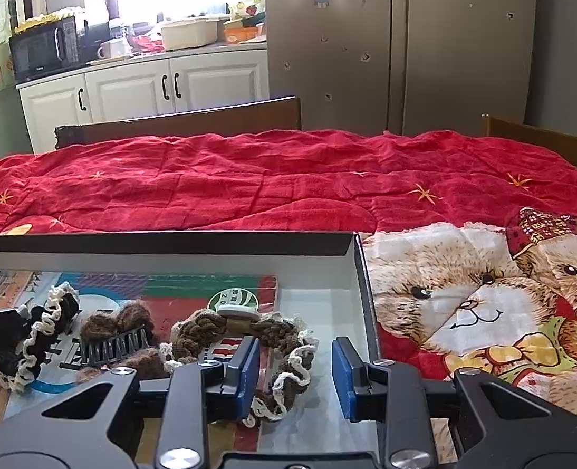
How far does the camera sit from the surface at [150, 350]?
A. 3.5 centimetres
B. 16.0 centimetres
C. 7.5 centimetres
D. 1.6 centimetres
B.

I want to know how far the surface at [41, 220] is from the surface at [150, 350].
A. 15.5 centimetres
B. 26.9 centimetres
B.

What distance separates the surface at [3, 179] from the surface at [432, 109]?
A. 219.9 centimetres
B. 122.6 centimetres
B.

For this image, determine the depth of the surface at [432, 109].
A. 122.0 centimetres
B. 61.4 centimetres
A.

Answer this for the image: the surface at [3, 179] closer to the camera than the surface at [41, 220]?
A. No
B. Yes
A.

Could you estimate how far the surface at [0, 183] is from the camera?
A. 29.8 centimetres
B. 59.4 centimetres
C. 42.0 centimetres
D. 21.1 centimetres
C.

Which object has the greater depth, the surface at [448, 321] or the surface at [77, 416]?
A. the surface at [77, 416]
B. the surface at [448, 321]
B.

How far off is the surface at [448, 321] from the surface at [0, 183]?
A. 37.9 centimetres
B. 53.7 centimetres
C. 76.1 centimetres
B.

